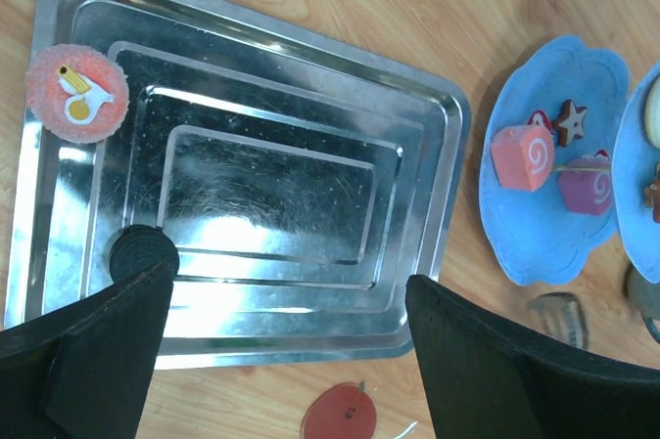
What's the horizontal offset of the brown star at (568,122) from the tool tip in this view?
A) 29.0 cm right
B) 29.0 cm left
A) 29.0 cm right

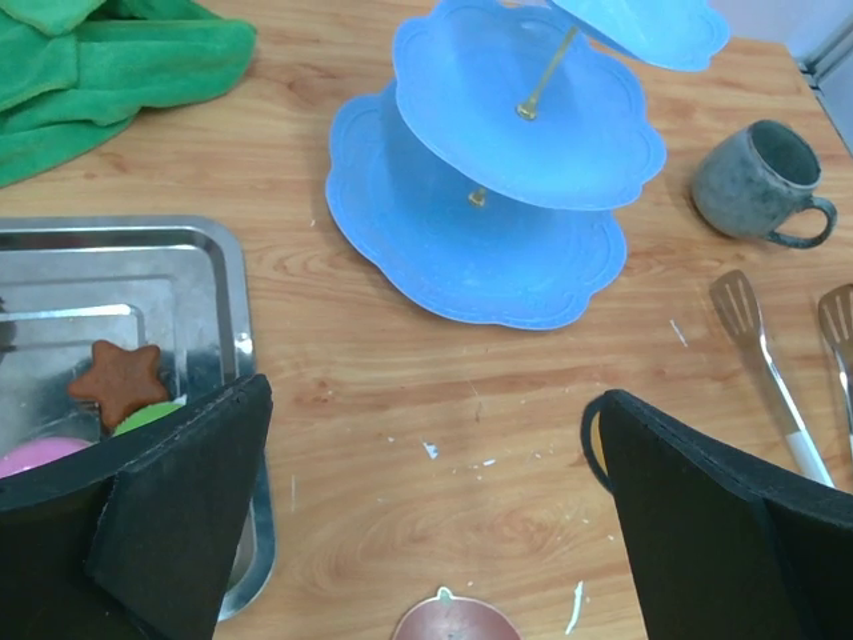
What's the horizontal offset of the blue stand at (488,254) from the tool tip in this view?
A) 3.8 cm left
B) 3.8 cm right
B) 3.8 cm right

